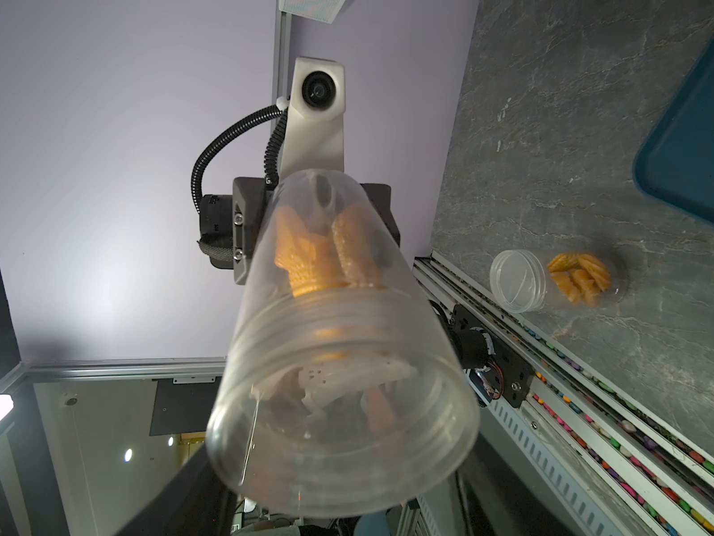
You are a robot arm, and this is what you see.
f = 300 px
sideways move needed to align with the dark blue tray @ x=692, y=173? In cm, please. Roughly is fine. Answer in a sentence. The left/right displacement of the dark blue tray relative to the tool tip is 32 centimetres right.
Tell me the distance between the camera and the dark blue tray. In cm, please. Roughly is fine. Answer in a sentence. Looking through the camera, the dark blue tray is about 28 centimetres away.
Which vertical adjustment, up or down in the camera picture, aims the jaws straight at the dark blue tray? Answer in a sentence. To point straight at the dark blue tray, the robot's hand shifts in its camera picture up.
